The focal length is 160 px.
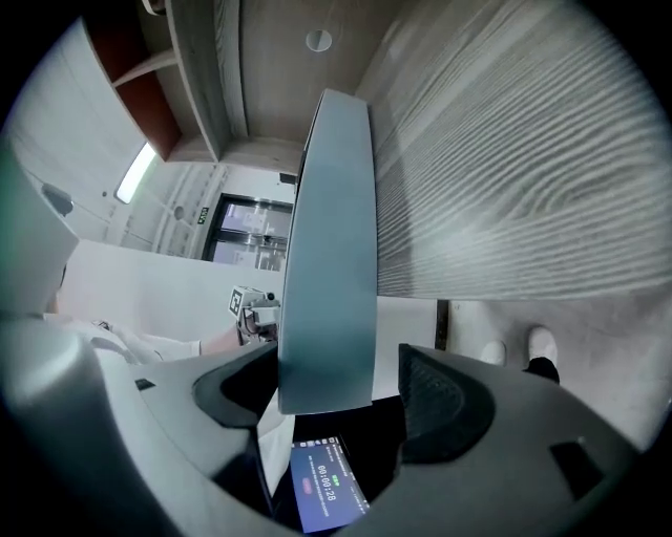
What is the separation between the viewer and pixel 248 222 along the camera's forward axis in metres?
3.466

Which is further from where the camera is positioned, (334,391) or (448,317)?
(448,317)

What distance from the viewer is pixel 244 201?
3.450m

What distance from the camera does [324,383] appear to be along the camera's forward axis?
0.238 feet

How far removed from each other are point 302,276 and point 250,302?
290 millimetres

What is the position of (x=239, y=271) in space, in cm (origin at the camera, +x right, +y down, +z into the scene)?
(-34.3, 1.3, 51.2)

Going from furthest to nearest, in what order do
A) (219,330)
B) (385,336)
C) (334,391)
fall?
(385,336), (219,330), (334,391)

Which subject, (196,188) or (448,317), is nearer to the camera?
(448,317)

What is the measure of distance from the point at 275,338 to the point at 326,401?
0.945 feet

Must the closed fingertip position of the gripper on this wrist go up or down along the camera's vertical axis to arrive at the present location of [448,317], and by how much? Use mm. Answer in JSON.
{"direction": "down", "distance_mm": 191}

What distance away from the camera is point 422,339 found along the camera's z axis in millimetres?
607

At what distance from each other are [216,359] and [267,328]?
291mm

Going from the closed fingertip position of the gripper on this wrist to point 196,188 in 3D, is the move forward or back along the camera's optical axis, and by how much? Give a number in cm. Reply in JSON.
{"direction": "forward", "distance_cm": 231.9}

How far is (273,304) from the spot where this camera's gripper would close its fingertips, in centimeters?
26.9

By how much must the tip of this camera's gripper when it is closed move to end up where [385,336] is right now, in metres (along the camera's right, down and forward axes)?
(0.195, 0.209, 0.454)

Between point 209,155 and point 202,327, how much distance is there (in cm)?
57.8

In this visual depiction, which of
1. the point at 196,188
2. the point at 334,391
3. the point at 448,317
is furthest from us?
the point at 196,188

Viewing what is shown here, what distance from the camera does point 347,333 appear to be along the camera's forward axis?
7.9cm

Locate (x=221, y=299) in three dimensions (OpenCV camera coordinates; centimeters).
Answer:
(-40.0, 11.2, 47.4)

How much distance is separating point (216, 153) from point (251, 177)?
159.97 inches

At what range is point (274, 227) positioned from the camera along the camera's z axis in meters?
3.679

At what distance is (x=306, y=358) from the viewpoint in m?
0.073

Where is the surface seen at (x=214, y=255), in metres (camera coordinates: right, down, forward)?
(-2.792, -0.276, 3.111)

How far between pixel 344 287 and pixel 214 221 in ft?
14.356

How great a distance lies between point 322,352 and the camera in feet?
0.245

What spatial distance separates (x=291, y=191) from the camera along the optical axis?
12.135 ft

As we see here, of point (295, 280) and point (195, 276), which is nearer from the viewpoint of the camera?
point (295, 280)
